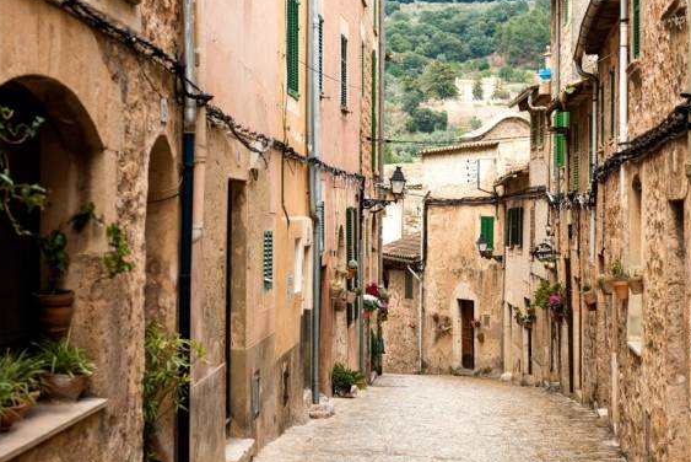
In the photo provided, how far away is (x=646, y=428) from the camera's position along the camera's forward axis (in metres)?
12.4

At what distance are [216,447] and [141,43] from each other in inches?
179

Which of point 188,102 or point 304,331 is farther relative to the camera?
point 304,331

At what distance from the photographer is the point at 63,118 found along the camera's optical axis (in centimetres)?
676

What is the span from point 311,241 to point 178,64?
850cm

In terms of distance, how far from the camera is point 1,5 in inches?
215

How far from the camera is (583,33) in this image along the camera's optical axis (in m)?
17.7

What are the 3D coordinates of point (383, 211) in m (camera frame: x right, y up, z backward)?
(1.00, 0.50, -29.78)

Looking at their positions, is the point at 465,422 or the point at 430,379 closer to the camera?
the point at 465,422

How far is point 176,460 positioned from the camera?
31.0 feet

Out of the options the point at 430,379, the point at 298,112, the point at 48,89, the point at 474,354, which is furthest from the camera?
the point at 474,354

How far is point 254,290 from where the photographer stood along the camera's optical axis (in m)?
12.9

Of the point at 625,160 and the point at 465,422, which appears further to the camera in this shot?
the point at 465,422

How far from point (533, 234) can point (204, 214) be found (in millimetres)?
21314

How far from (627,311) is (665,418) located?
11.0 ft

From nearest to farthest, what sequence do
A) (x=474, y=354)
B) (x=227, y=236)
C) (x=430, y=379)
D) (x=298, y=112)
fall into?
1. (x=227, y=236)
2. (x=298, y=112)
3. (x=430, y=379)
4. (x=474, y=354)

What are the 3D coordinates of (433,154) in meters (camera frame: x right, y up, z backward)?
(3.24, 2.81, -41.44)

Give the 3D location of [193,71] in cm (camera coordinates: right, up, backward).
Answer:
(-127, 133, -944)

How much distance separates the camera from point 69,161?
702cm

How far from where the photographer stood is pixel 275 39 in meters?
14.2

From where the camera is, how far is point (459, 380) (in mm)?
33289

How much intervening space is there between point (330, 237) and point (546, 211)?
9.71 meters

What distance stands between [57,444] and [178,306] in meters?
3.17
